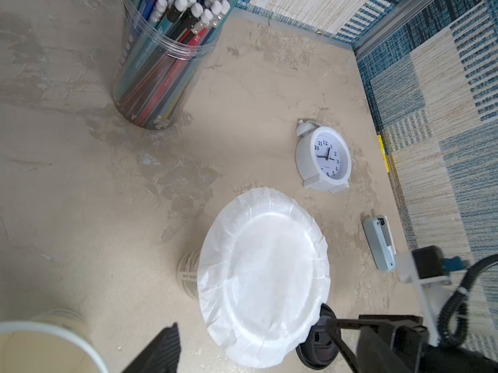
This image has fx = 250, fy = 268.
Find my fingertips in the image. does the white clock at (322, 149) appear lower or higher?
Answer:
higher
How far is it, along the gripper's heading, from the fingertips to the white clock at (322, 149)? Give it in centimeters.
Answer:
39.1
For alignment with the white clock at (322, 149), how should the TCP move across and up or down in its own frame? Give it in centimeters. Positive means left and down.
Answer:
-9.8, 4.3
